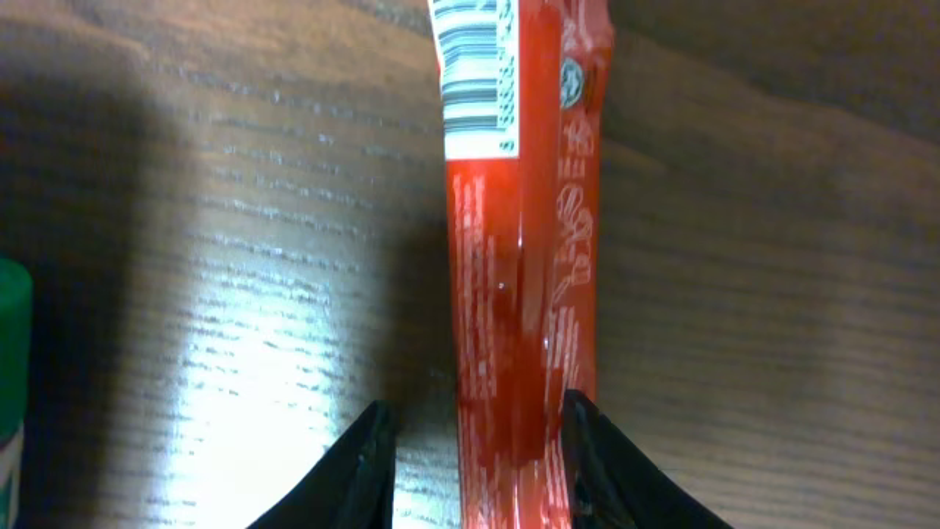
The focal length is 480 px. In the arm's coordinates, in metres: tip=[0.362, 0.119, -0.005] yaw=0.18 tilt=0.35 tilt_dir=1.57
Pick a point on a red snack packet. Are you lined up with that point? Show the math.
Red snack packet: at (523, 49)
Where the gripper would land: (464, 437)
Gap right in the image ≈ 0.009 m
Gap up in the image ≈ 0.070 m
Image right, in the arm's axes = (cos(yaw), sin(yaw)) = (cos(0.18), sin(0.18)) = (0.984, 0.179)
Image up, in the arm's axes = (-sin(yaw), cos(yaw)) = (-0.179, 0.984)
Move = gap right * image right + gap up * image up = 0.009 * (0.984, 0.179) + 0.070 * (-0.179, 0.984) = (-0.004, 0.070) m
Target = tip + move = (0.362, 0.119) + (-0.004, 0.070) = (0.358, 0.189) m
Distance to move = sqrt((-0.004)^2 + 0.070^2) = 0.070 m
Lined up (within 0.02 m)? 0.070 >= 0.02, so no
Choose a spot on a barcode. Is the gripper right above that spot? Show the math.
Barcode: at (475, 24)
Where the gripper would land: (464, 437)
Gap right in the image ≈ 0.001 m
Gap up in the image ≈ 0.073 m
Image right, in the arm's axes = (cos(yaw), sin(yaw)) = (cos(0.18), sin(0.18)) = (0.984, 0.179)
Image up, in the arm's axes = (-sin(yaw), cos(yaw)) = (-0.179, 0.984)
Move = gap right * image right + gap up * image up = 0.001 * (0.984, 0.179) + 0.073 * (-0.179, 0.984) = (-0.012, 0.072) m
Target = tip + move = (0.362, 0.119) + (-0.012, 0.072) = (0.350, 0.191) m
Distance to move = sqrt((-0.012)^2 + 0.072^2) = 0.073 m
Lined up (within 0.02 m)? 0.073 >= 0.02, so no
